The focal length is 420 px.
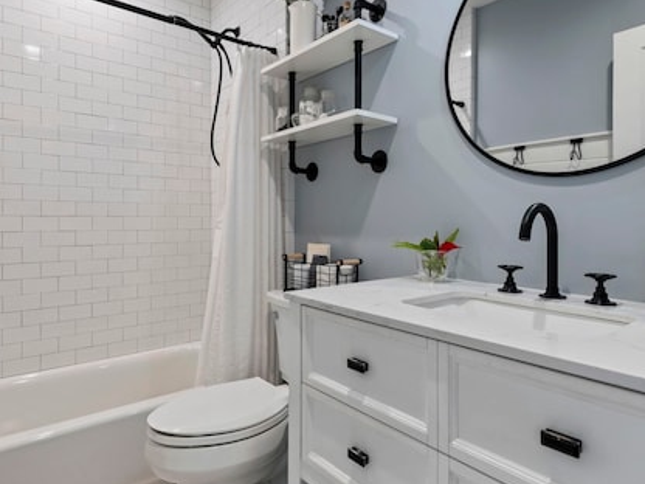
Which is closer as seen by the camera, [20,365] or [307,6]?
[307,6]

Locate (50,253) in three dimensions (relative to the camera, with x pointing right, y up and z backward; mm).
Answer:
(-1467, -59, -2239)

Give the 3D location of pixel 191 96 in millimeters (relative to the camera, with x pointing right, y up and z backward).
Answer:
(-851, 941, -2677)

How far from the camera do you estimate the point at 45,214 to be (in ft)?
7.26

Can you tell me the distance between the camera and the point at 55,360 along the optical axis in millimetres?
2265

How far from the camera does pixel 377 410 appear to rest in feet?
3.21

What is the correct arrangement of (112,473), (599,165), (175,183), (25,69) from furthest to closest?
(175,183)
(25,69)
(112,473)
(599,165)

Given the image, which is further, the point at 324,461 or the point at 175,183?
the point at 175,183

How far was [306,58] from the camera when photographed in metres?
1.82

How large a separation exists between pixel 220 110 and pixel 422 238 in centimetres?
176

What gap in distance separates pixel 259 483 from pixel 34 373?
4.56 ft

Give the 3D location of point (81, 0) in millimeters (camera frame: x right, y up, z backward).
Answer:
(-1337, 1336, -2251)

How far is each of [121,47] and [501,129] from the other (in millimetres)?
2195

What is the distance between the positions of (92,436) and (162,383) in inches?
33.2

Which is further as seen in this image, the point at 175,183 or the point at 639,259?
the point at 175,183

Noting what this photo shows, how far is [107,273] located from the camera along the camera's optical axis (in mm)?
2417

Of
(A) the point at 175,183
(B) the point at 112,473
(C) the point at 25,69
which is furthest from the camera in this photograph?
(A) the point at 175,183

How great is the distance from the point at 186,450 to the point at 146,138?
1843 millimetres

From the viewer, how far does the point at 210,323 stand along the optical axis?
1.98 meters

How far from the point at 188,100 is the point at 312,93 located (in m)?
1.15

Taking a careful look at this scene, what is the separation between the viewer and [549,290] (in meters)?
1.14

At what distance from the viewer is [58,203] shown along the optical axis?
88.5 inches

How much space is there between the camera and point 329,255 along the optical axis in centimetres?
195
